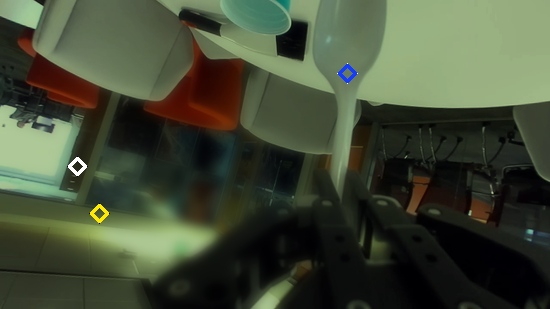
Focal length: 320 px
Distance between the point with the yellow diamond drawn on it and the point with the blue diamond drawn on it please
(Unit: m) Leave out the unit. 6.06
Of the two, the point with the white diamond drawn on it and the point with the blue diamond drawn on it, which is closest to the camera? point with the blue diamond drawn on it
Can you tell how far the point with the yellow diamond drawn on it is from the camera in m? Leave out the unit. 5.32
